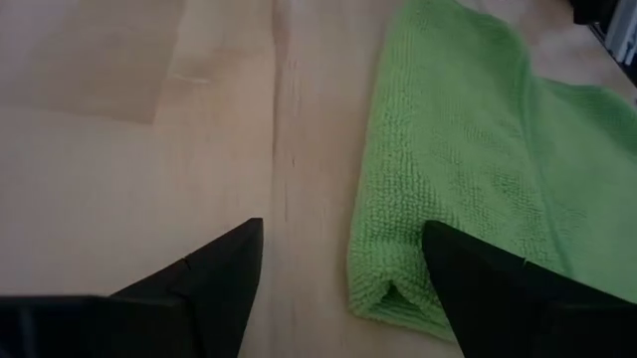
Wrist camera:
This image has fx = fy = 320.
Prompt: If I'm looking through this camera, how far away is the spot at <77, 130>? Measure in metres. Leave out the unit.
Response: 0.096

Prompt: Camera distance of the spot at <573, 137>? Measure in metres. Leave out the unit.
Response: 0.190

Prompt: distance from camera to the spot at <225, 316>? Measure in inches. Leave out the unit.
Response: 2.9

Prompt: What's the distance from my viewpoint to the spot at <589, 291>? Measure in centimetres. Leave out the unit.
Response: 6.1

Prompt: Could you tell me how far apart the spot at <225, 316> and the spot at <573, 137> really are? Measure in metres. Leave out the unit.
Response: 0.216

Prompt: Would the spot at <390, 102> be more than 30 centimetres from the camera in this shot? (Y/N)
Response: N

